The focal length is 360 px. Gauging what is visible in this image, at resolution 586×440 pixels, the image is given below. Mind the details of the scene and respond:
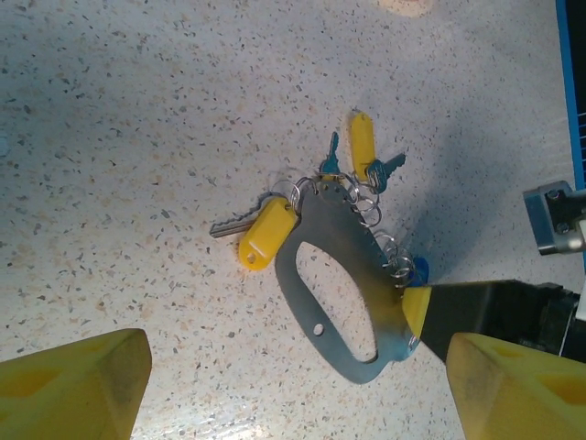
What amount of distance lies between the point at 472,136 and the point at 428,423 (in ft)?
0.89

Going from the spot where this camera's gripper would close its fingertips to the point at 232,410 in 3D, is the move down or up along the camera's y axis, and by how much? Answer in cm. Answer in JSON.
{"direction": "down", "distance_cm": 6.9}

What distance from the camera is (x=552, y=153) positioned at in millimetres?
474

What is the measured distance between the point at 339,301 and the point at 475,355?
0.536 feet

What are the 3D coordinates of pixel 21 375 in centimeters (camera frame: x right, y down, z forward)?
(-5.5, 3.1, 7.1)

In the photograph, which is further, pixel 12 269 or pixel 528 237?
pixel 528 237

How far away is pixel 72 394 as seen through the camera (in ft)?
0.21

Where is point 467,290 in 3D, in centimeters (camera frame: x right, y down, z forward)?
(10.2, 4.1, 20.7)

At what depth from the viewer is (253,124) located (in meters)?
0.22

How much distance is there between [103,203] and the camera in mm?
167

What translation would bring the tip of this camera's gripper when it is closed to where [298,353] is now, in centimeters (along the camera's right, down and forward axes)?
(0.2, 4.8, 12.5)

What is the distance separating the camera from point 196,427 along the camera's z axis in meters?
0.18

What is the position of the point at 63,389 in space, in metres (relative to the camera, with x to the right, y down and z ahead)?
(-0.041, 0.030, 0.063)

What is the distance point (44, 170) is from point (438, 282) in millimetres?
287

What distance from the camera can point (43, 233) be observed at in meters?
0.15

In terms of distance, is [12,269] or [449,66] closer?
[12,269]

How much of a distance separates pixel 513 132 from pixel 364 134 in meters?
0.26

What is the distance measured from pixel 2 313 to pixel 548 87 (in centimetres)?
62.5

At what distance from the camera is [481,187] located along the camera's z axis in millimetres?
360

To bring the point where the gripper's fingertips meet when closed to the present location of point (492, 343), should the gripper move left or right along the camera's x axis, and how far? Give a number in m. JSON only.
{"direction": "right", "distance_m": 0.045}

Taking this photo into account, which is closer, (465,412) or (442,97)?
(465,412)

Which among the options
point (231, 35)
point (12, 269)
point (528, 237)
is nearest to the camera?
point (12, 269)

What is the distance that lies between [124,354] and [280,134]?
0.562 ft

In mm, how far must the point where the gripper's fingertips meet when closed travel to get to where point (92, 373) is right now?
47

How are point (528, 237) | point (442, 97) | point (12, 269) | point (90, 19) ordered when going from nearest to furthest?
point (12, 269) < point (90, 19) < point (442, 97) < point (528, 237)

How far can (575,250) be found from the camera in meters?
0.19

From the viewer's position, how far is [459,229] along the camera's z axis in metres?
0.33
